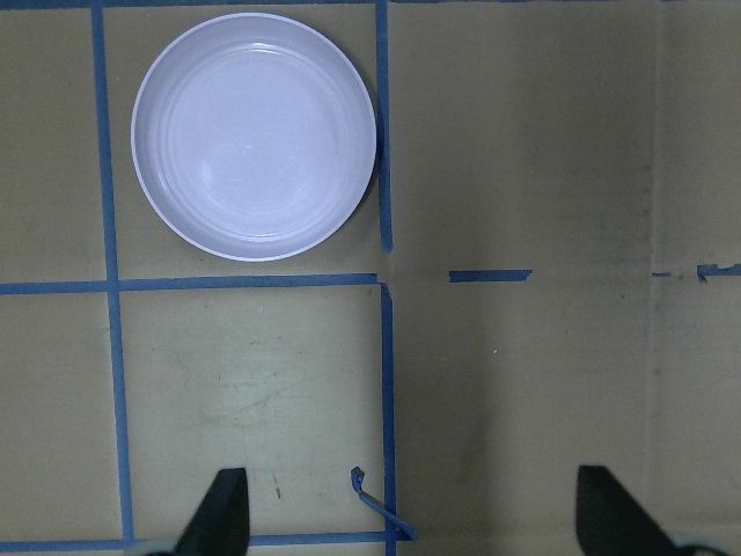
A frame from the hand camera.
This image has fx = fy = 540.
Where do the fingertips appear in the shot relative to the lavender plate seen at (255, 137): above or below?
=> below
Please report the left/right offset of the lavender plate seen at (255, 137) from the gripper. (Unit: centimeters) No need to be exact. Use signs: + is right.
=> -11
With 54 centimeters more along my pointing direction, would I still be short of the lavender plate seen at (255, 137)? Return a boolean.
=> false
